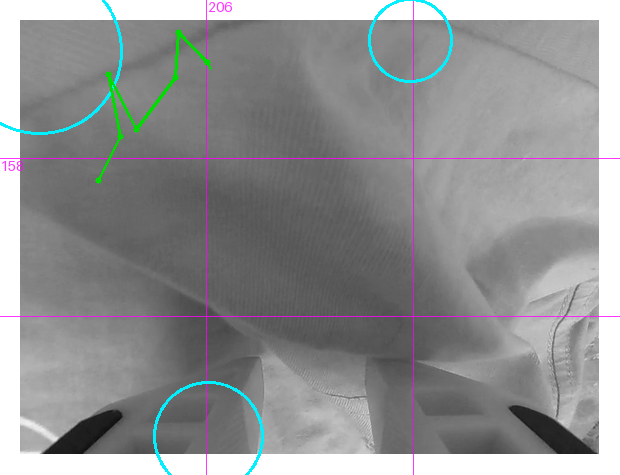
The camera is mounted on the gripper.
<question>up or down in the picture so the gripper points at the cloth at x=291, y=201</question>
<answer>It's up.</answer>
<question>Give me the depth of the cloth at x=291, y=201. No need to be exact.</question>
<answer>The cloth at x=291, y=201 sits about 8 centimeters away.</answer>
